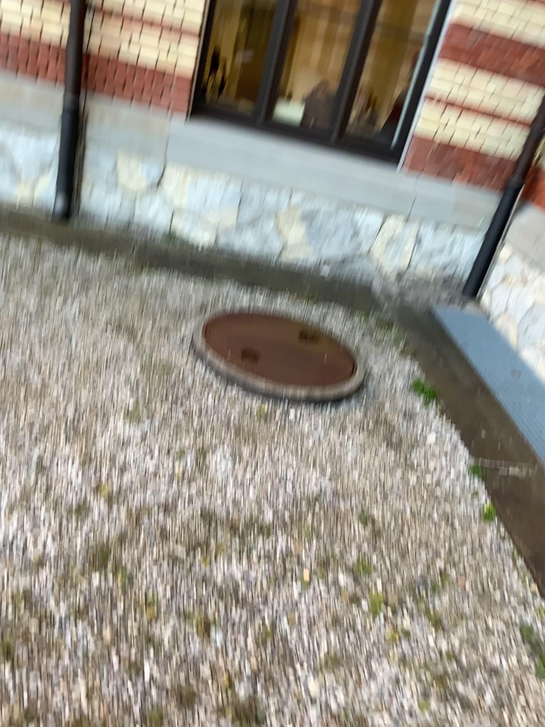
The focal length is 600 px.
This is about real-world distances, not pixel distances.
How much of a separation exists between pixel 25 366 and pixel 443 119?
3473 millimetres

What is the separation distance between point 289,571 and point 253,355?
1.42 metres

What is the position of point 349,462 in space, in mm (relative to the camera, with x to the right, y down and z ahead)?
(343, 475, 2652)

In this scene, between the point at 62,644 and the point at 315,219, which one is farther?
the point at 315,219

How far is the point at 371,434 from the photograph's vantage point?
2.91 metres

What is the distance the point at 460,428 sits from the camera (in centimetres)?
314

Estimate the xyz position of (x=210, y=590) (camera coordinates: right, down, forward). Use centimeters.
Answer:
(-19, 73, 187)

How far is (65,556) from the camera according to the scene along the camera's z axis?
1872 mm

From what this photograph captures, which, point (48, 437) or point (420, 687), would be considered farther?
point (48, 437)

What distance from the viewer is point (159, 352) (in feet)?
10.3

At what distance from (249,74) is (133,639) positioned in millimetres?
4074

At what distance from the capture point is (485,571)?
2.24 meters

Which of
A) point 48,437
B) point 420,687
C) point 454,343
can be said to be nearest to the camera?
point 420,687

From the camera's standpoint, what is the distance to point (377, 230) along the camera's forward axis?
4758 millimetres

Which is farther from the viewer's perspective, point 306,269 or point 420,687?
point 306,269

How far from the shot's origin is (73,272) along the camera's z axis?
12.6 ft

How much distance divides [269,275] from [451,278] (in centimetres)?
152

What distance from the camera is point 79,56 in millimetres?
4066

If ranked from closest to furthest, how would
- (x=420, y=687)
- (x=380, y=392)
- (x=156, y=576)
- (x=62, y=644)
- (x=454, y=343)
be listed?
(x=62, y=644) < (x=420, y=687) < (x=156, y=576) < (x=380, y=392) < (x=454, y=343)

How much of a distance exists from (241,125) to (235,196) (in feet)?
1.92

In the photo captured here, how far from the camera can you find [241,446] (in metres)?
2.57

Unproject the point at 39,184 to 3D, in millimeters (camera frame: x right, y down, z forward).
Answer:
(-1705, -1257, 4406)

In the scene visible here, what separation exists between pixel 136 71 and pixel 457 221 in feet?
8.68
